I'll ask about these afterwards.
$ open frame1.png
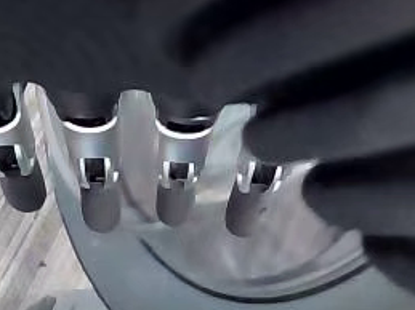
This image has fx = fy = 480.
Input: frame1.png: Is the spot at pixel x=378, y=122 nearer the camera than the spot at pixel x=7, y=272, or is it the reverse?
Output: The spot at pixel x=378, y=122 is closer to the camera.
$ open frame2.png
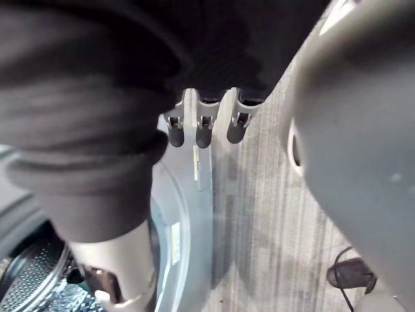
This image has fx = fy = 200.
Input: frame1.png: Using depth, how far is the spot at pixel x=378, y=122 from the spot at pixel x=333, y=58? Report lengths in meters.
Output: Around 0.010 m, point to point.
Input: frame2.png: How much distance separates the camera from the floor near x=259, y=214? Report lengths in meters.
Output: I'd estimate 0.588 m.
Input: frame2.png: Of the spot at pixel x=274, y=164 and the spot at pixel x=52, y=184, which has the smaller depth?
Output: It's the spot at pixel x=52, y=184.
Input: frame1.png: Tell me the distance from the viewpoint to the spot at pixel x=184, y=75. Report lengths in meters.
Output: Roughly 0.089 m.
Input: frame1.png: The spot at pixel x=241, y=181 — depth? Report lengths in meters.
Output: The depth is 0.191 m.
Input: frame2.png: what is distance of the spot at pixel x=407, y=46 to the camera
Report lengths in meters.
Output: Roughly 0.076 m.
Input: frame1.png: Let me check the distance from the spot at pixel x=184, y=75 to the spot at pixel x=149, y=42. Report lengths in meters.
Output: It comes to 0.008 m.
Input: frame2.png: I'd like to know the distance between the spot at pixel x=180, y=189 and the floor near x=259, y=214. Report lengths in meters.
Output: I'd say 0.286 m.
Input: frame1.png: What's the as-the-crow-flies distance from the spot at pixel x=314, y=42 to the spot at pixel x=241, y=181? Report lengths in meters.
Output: 0.125 m
